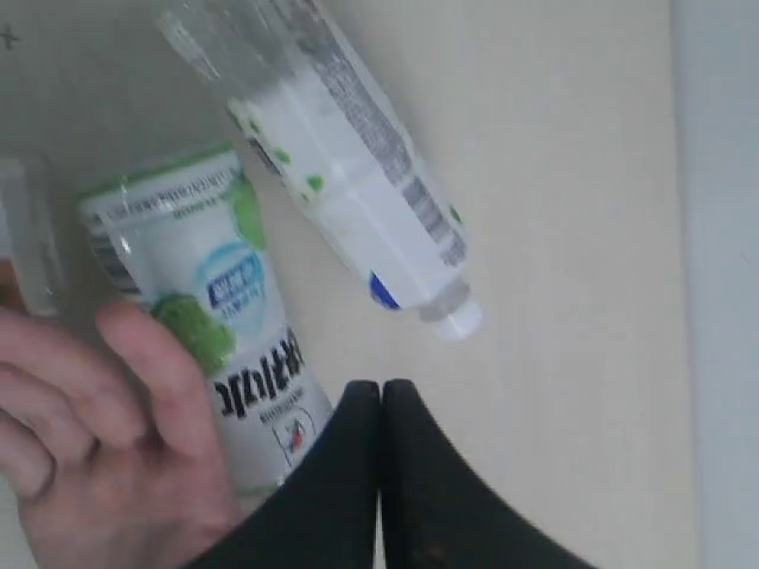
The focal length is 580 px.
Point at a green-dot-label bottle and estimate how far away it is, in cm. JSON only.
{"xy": [345, 166], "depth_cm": 24.9}
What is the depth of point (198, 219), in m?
0.222
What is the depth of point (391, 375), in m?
0.343
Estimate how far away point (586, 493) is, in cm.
41.7
